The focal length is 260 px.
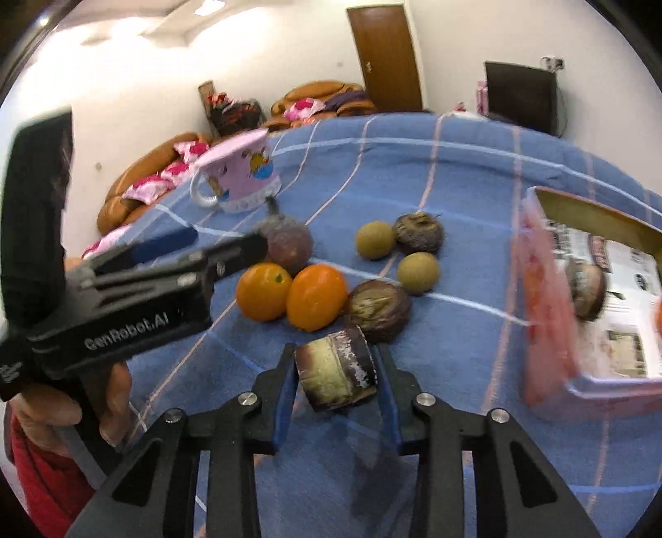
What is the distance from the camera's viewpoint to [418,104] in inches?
125.79

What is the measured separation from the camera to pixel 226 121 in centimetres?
299.2

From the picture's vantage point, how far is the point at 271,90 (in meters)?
3.080

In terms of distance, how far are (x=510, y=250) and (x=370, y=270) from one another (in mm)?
113

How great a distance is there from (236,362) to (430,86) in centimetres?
419.5

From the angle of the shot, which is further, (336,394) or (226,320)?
(226,320)

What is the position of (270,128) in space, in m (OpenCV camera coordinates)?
(-0.801, -2.004, 2.736)

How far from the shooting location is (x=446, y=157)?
22.0cm

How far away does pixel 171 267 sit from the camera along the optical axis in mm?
94

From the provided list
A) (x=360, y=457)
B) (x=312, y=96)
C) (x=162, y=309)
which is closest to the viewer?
(x=162, y=309)

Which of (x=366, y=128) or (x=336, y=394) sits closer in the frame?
(x=336, y=394)

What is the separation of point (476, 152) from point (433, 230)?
128 mm

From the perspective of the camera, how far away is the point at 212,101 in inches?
111.49

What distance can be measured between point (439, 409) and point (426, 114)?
310 mm

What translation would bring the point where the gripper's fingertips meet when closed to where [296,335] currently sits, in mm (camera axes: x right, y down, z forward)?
(-23, -6, 23)

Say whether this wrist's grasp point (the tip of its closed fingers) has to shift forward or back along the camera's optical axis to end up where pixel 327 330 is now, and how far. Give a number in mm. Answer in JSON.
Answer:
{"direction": "forward", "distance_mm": 21}

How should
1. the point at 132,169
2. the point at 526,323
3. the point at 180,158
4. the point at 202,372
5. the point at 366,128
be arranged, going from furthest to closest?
the point at 180,158 > the point at 132,169 > the point at 366,128 > the point at 202,372 > the point at 526,323

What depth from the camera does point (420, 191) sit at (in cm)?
22.7

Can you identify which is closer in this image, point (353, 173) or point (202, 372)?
point (202, 372)

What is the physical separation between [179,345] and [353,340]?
0.459ft

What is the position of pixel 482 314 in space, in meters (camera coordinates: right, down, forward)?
(0.089, 0.018, 0.133)

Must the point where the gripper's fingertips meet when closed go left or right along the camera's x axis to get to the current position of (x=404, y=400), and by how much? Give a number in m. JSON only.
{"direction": "right", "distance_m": 0.022}

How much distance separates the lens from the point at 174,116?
2636mm

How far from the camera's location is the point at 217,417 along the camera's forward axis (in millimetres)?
63

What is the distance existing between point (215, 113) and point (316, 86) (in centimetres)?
158.0

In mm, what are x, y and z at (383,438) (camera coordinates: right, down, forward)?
(23, 71, 102)

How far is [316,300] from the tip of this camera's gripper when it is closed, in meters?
0.031
